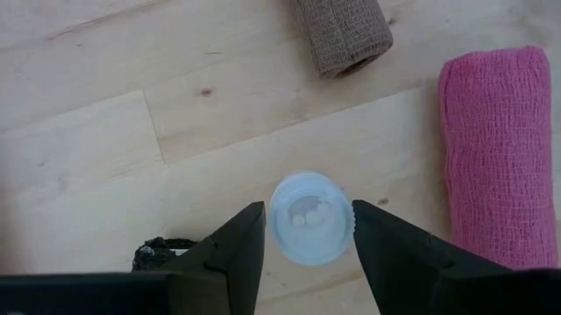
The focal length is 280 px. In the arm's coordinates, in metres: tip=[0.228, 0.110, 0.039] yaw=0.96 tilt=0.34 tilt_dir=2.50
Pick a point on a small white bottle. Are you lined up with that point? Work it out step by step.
Small white bottle: pixel (308, 217)
Spot straight below the gripper: (309, 210)
Offset right in the picture ≈ 0.000 m
Offset up in the picture ≈ -0.001 m
Picture right, in the arm's axes = (cos(yaw), sin(yaw)) = (cos(0.96), sin(0.96)) = (0.574, 0.819)
Picture up, in the arm's axes = (-sin(yaw), cos(yaw)) = (-0.819, 0.574)
Move = offset right × picture right + offset up × picture up = 0.000 × (0.574, 0.819) + (-0.001) × (-0.819, 0.574) = (0.001, -0.001) m
New position = tip + move = (0.228, 0.110) + (0.001, -0.001) = (0.229, 0.109) m
Length of the move = √(0.001² + (-0.001)²) = 0.001 m
Lined up (within 0.02 m)? 0.001 < 0.02, so yes
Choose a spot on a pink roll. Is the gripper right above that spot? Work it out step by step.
Pink roll: pixel (498, 150)
Spot straight below the gripper: (309, 210)
Offset right in the picture ≈ 0.085 m
Offset up in the picture ≈ 0.023 m
Picture right, in the arm's axes = (cos(yaw), sin(yaw)) = (cos(0.96), sin(0.96)) = (0.574, 0.819)
Picture up, in the arm's axes = (-sin(yaw), cos(yaw)) = (-0.819, 0.574)
Move = offset right × picture right + offset up × picture up = 0.085 × (0.574, 0.819) + 0.023 × (-0.819, 0.574) = (0.030, 0.083) m
New position = tip + move = (0.228, 0.110) + (0.030, 0.083) = (0.258, 0.193) m
Length of the move = √(0.030² + 0.083²) = 0.088 m
Lined up (within 0.02 m)? 0.088 ≥ 0.02, so no
